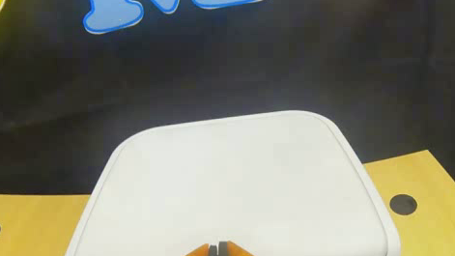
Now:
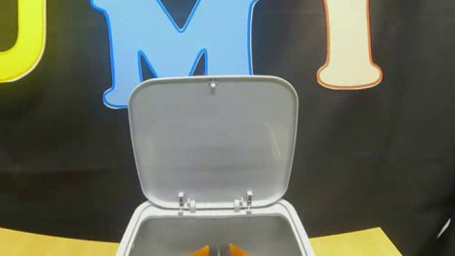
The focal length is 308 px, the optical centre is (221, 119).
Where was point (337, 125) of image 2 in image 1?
[368, 28]
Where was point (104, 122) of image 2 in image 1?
[91, 51]
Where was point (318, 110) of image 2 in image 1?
[342, 12]
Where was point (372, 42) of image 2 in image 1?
out of view
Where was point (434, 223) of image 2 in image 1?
out of view
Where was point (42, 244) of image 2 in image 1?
[50, 206]
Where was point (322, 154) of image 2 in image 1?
[354, 63]
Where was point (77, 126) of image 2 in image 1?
[63, 62]
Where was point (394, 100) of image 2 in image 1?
[428, 0]
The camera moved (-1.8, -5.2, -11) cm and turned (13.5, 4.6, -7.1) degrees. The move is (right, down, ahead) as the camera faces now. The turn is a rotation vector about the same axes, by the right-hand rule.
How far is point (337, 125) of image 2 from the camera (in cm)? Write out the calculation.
In image 1: (368, 28)
Lens distortion: too large to triangulate
Estimated depth ≈ 67.4 cm
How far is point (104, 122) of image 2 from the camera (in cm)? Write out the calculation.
In image 1: (91, 51)
Lens distortion: too large to triangulate
Estimated depth ≈ 62.8 cm
